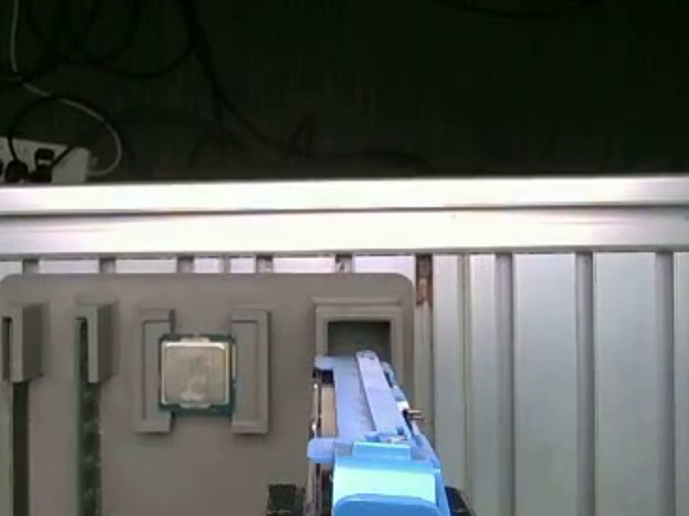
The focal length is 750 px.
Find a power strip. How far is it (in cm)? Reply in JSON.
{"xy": [23, 157], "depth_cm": 121.7}
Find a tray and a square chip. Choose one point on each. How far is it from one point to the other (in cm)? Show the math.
Tray: pixel (98, 430), depth ≈ 36.4 cm
Square chip: pixel (194, 373), depth ≈ 35.5 cm
Difference across the image ≈ 5.7 cm
Depth difference = 36.4 - 35.5 = 0.9 cm
Distance = √(difference across the image² + depth difference²) = √(5.7² + 0.9²) = 5.8 cm
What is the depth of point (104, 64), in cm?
121.9
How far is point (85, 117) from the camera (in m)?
1.220
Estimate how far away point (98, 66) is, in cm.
121.9
